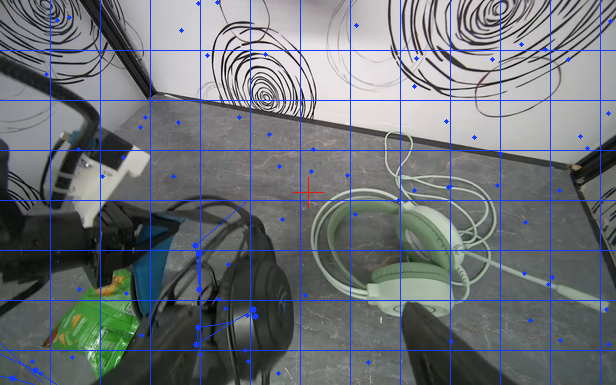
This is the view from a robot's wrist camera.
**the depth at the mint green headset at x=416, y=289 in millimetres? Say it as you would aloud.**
Two hundred sixty-one millimetres

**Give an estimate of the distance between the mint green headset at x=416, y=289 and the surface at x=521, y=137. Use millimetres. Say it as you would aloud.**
Four hundred fifty-nine millimetres

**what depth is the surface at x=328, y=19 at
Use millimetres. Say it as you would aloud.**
Four hundred thirty-nine millimetres

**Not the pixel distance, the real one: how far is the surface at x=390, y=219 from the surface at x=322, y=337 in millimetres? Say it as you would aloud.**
Two hundred thirty millimetres

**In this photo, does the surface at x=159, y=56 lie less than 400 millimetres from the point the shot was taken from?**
No

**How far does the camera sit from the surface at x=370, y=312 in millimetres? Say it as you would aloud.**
Three hundred thirty-five millimetres

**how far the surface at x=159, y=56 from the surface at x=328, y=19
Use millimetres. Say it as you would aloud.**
Five hundred thirty millimetres

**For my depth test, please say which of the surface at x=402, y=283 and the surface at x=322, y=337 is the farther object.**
The surface at x=322, y=337

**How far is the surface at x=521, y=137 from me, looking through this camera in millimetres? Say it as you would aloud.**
Four hundred seventy millimetres

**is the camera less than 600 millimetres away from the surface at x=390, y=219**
Yes

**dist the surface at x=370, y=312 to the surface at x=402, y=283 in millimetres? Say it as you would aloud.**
Ninety-six millimetres

